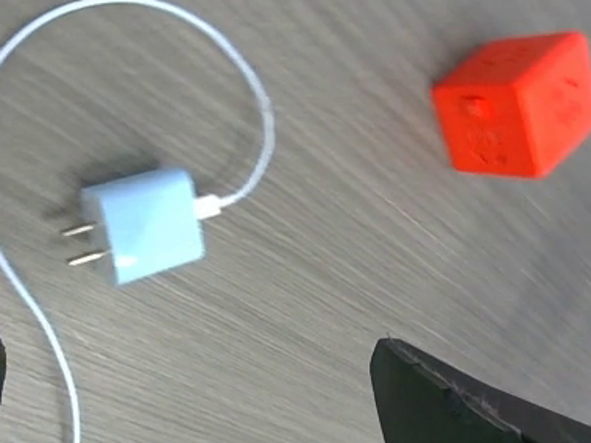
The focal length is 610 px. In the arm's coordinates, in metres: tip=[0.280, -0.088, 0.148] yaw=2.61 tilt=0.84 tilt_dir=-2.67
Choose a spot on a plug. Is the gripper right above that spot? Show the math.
Plug: at (141, 217)
Where the gripper would land: (34, 263)
Offset right in the picture ≈ 0.037 m
Offset up in the picture ≈ 0.020 m
Picture right, in the arm's axes = (cos(yaw), sin(yaw)) = (cos(2.61), sin(2.61)) = (-0.862, 0.507)
Picture up, in the arm's axes = (-sin(yaw), cos(yaw)) = (-0.507, -0.862)
Move = offset right * picture right + offset up * picture up = 0.037 * (-0.862, 0.507) + 0.020 * (-0.507, -0.862) = (-0.042, 0.002) m
Goal = tip + move = (0.280, -0.088) + (-0.042, 0.002) = (0.238, -0.086) m
Distance to move = sqrt((-0.042)^2 + 0.002^2) = 0.042 m
Lined up (within 0.02 m)? 0.042 >= 0.02, so no
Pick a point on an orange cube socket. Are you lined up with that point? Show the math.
Orange cube socket: at (515, 106)
Where the gripper would land: (34, 263)
Offset right in the picture ≈ 0.241 m
Offset up in the picture ≈ 0.071 m
Picture right, in the arm's axes = (cos(yaw), sin(yaw)) = (cos(2.61), sin(2.61)) = (-0.862, 0.507)
Picture up, in the arm's axes = (-sin(yaw), cos(yaw)) = (-0.507, -0.862)
Move = offset right * picture right + offset up * picture up = 0.241 * (-0.862, 0.507) + 0.071 * (-0.507, -0.862) = (-0.244, 0.061) m
Goal = tip + move = (0.280, -0.088) + (-0.244, 0.061) = (0.036, -0.027) m
Distance to move = sqrt((-0.244)^2 + 0.061^2) = 0.252 m
Lined up (within 0.02 m)? 0.252 >= 0.02, so no
